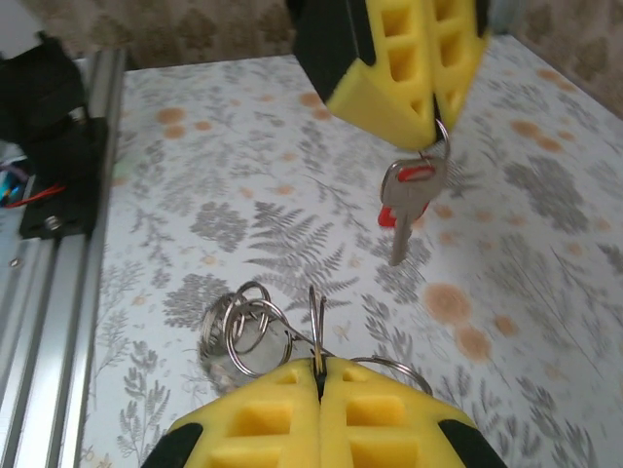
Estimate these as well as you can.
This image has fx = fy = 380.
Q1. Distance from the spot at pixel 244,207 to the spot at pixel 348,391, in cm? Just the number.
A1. 36.3

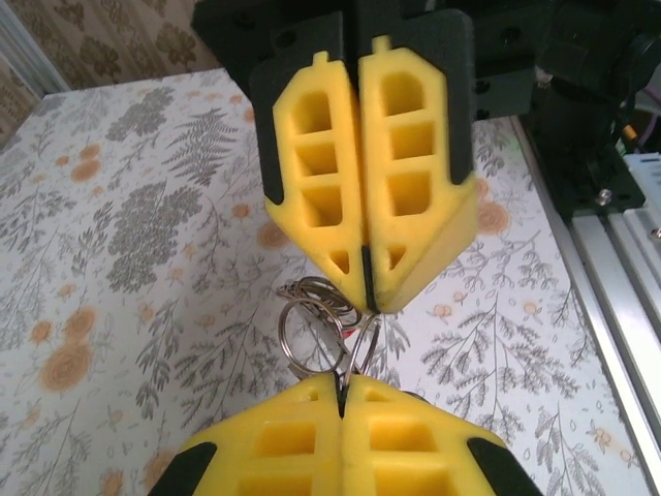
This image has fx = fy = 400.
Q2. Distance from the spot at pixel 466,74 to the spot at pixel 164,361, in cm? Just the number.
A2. 33.2

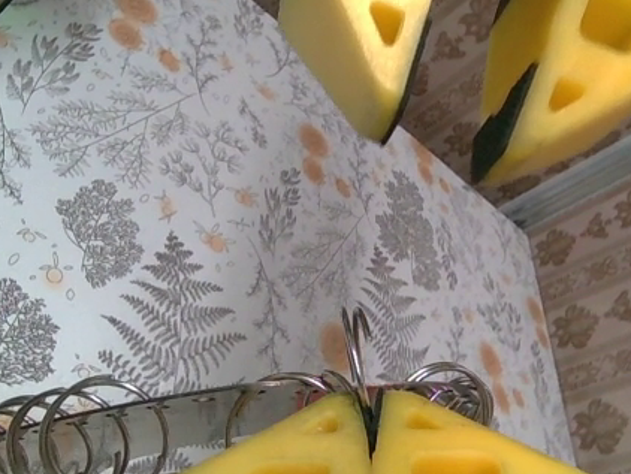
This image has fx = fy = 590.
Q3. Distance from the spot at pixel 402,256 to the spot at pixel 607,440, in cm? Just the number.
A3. 35.5

